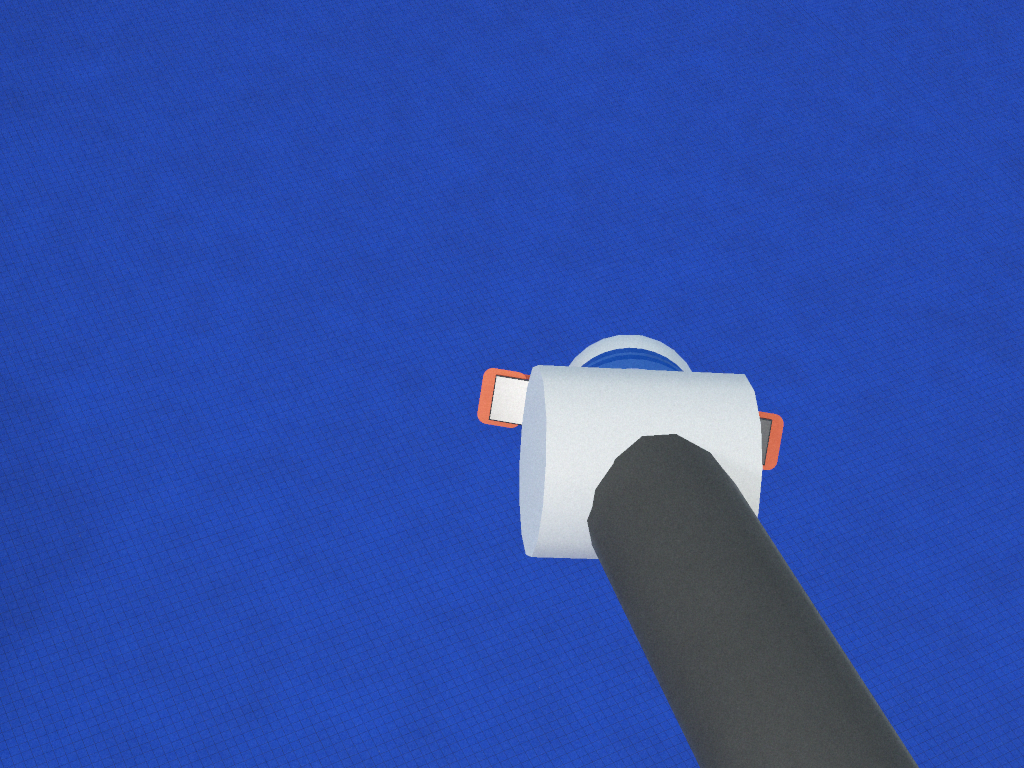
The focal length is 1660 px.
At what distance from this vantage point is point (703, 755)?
1.255 feet

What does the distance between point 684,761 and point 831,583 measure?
1.043 ft

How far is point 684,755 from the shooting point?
5.923 feet

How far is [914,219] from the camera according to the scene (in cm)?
245.2

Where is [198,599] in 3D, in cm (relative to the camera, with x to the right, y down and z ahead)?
(-35.1, 24.2, 186.4)

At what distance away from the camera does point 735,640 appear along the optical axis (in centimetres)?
38.9

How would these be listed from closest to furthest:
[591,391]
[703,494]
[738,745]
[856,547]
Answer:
[738,745] < [703,494] < [591,391] < [856,547]

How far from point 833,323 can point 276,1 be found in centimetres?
102.1

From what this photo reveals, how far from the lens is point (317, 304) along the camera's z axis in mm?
2191

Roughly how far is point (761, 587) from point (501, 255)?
1907mm

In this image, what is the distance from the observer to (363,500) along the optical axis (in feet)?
6.510

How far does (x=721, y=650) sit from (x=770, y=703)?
0.022 m

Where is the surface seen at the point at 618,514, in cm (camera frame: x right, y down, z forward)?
(2.9, 3.5, 44.6)

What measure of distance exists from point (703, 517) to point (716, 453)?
3.9cm

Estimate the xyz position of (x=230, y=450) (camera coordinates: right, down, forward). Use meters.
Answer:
(-0.340, 0.080, 2.011)

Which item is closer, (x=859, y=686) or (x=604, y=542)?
(x=859, y=686)

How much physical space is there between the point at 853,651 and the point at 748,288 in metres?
0.591

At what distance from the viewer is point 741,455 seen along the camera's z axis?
1.523 ft

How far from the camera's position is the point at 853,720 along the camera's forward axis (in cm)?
36.3

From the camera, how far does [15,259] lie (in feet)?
7.151

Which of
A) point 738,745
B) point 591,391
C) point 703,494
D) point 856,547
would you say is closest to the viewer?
point 738,745

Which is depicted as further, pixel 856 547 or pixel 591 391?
pixel 856 547
